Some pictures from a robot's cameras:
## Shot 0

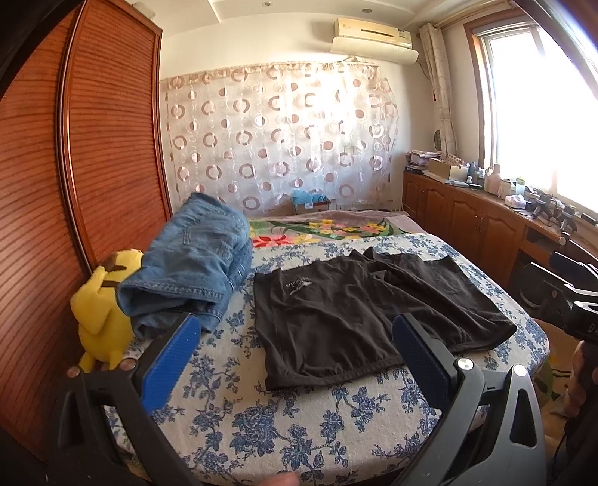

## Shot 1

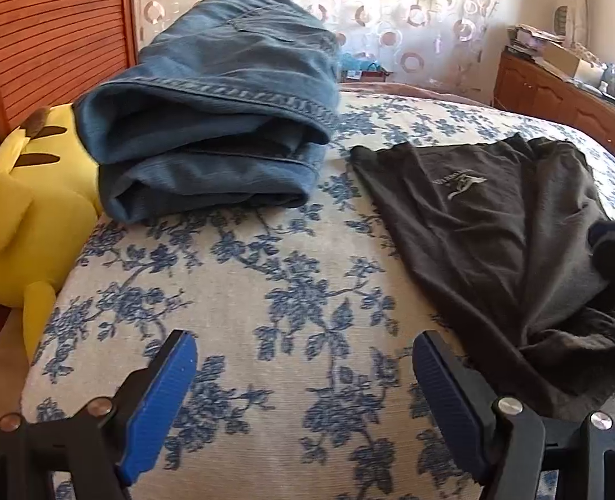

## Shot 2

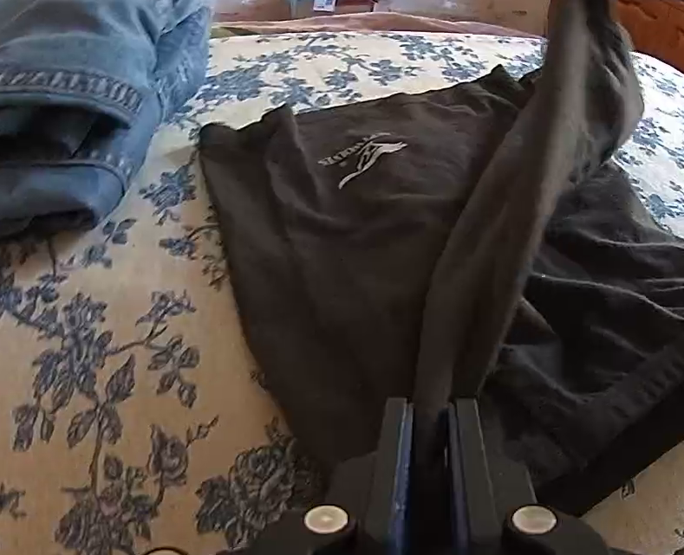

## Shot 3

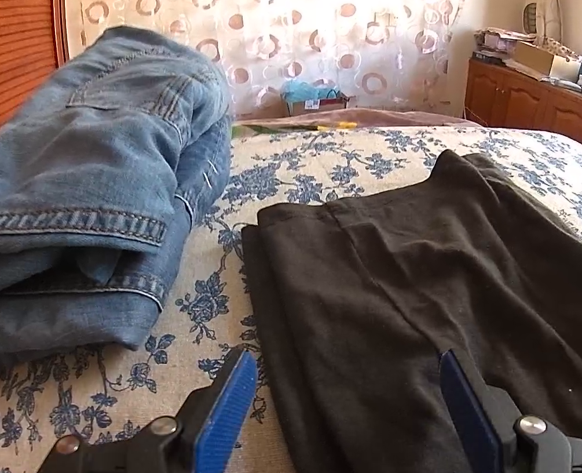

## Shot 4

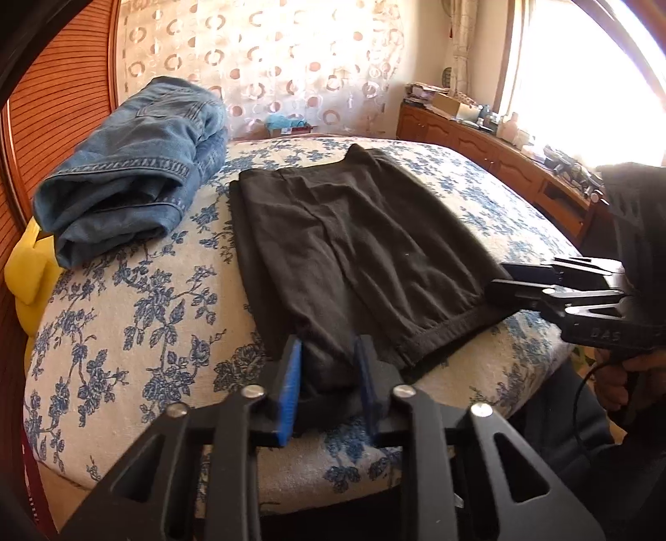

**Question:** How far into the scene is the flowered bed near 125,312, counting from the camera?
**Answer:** roughly 0.137 m

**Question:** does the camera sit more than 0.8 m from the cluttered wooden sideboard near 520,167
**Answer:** yes

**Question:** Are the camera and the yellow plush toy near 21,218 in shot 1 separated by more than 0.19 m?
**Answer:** yes

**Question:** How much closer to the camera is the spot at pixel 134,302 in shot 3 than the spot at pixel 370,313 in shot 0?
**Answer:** 0.156 m

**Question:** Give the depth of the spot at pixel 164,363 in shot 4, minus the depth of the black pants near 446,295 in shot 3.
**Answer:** -0.036 m

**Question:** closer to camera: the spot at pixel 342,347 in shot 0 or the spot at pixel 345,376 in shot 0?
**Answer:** the spot at pixel 345,376 in shot 0

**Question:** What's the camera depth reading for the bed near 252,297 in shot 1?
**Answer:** roughly 0.176 m

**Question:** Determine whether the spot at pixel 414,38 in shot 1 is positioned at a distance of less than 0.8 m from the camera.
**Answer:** no

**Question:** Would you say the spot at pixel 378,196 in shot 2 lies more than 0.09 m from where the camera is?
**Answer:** yes

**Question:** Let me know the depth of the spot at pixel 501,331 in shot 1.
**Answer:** roughly 0.153 m

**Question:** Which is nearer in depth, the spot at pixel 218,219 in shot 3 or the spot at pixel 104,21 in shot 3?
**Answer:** the spot at pixel 218,219 in shot 3

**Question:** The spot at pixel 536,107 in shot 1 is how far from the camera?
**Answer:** roughly 1.577 m

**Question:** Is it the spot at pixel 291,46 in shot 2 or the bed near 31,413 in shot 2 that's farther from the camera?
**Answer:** the spot at pixel 291,46 in shot 2

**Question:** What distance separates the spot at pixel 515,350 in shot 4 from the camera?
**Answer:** roughly 0.144 m

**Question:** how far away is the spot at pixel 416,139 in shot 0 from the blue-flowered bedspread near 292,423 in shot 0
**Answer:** roughly 2.580 m

